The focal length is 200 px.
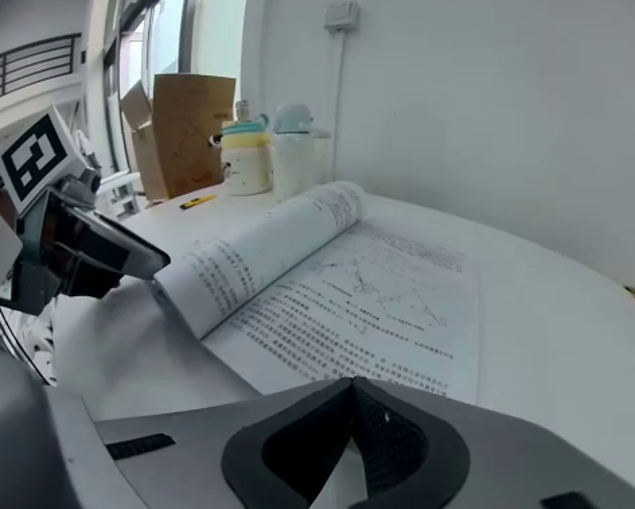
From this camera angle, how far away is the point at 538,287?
17.2cm

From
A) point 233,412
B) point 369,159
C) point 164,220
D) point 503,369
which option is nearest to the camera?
point 233,412

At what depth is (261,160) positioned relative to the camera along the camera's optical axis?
0.462m

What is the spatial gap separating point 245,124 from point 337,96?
0.282m

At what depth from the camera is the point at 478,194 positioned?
42.5 centimetres

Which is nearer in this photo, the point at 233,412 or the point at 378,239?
the point at 233,412

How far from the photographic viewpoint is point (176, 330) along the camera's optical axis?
0.493 feet

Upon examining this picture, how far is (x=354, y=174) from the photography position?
594mm

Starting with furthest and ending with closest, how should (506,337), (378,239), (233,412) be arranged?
(378,239), (506,337), (233,412)

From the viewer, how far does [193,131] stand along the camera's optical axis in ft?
2.148

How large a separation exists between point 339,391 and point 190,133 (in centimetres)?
89.1

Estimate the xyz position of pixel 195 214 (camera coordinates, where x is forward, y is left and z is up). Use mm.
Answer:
(392, 246, 83)

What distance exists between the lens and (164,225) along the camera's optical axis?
14.14 inches

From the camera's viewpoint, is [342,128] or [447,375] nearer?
[447,375]

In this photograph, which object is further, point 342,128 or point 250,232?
point 342,128

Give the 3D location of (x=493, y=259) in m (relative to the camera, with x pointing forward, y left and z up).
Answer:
(0.231, -0.253, 0.000)

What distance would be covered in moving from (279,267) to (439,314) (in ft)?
0.493

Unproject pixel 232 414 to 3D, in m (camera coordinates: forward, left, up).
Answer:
(0.061, 0.034, -0.057)

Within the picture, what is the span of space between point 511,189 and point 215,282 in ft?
2.064

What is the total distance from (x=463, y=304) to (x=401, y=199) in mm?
452

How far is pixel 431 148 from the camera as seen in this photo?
0.449 metres

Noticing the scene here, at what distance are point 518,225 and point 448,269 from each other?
0.427 metres

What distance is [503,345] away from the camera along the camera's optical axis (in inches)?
4.54
